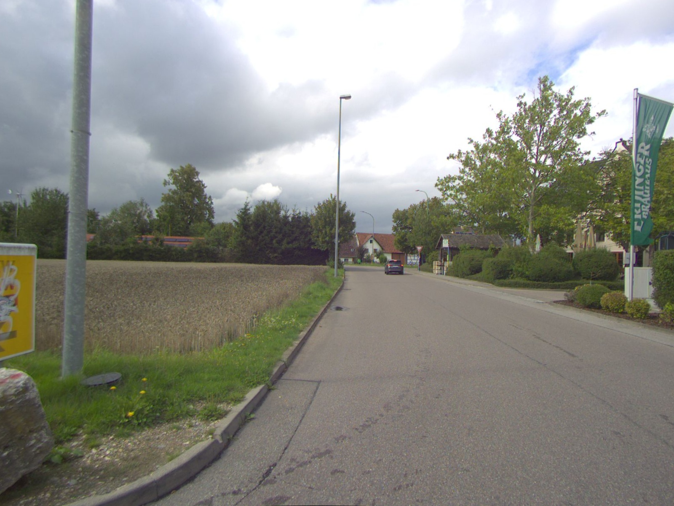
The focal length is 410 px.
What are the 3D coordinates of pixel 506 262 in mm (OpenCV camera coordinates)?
(10221, 586, 25455)

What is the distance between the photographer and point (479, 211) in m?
44.3

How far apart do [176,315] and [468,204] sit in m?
41.9

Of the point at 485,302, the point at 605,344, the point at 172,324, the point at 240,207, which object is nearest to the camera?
the point at 172,324

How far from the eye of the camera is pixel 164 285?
11.9 metres

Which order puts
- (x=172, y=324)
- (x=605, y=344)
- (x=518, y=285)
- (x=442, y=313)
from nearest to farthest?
(x=172, y=324) → (x=605, y=344) → (x=442, y=313) → (x=518, y=285)

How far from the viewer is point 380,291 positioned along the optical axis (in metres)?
19.1

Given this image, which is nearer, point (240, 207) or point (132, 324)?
point (132, 324)

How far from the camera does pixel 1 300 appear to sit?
3.55m

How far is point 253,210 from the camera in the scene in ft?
189

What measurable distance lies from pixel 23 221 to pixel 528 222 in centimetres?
6011

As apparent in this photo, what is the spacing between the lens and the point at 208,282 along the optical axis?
43.9 ft

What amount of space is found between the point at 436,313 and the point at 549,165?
24294 mm

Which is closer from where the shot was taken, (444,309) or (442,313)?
(442,313)

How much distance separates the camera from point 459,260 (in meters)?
32.7

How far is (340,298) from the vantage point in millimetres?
15188

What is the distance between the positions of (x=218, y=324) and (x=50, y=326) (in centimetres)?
276

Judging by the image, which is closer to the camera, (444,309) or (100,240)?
(444,309)

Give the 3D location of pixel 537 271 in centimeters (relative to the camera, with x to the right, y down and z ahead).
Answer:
(1128, 100, 2387)

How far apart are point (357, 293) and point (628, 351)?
1110 centimetres

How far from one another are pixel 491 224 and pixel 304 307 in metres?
38.5

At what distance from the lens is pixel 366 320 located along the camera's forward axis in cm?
1023

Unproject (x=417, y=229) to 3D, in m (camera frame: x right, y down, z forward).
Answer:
(10.10, -2.85, 52.62)
